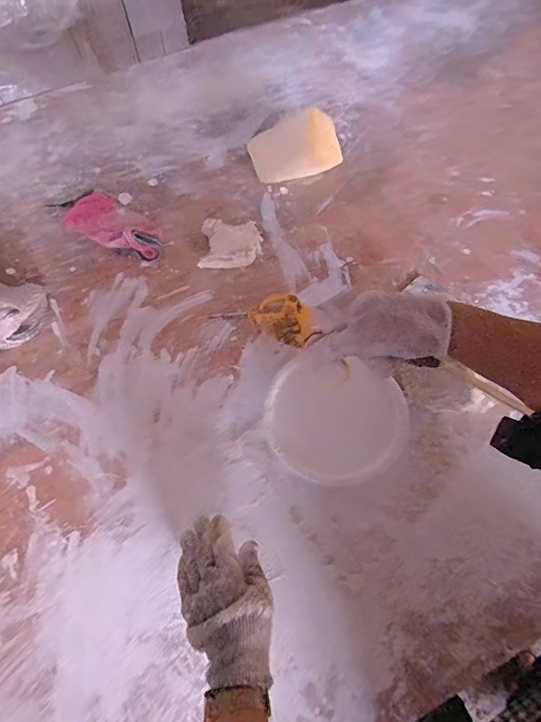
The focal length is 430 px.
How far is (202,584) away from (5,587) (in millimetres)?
255

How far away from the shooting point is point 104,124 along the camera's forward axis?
86.2 cm

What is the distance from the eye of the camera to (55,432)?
1.917ft

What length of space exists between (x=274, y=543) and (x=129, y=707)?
0.219m

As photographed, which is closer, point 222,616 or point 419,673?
point 222,616

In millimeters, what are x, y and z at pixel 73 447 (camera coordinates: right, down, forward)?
(-266, 116, 576)

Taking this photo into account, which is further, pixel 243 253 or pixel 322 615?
pixel 243 253

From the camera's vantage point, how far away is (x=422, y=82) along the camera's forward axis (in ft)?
2.971

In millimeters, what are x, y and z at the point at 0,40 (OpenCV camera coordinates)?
(-922, -1092, 1457)

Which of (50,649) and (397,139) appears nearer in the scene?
(50,649)

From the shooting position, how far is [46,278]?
2.303 ft

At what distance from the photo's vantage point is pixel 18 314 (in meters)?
0.615

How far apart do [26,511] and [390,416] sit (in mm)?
478

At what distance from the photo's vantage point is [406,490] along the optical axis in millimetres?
532

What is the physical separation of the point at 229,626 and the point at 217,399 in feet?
0.930

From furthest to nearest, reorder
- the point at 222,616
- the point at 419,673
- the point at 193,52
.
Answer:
the point at 193,52, the point at 419,673, the point at 222,616

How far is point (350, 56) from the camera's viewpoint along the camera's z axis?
3.218 feet

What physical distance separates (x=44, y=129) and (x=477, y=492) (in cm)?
101.6

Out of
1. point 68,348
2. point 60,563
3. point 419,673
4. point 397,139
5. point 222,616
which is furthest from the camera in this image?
point 397,139

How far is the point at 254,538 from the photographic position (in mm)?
514

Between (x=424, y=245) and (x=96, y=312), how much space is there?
0.543m

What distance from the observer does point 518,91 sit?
84.0 centimetres

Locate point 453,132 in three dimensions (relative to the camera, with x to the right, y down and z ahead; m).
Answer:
(0.352, -0.438, 0.819)
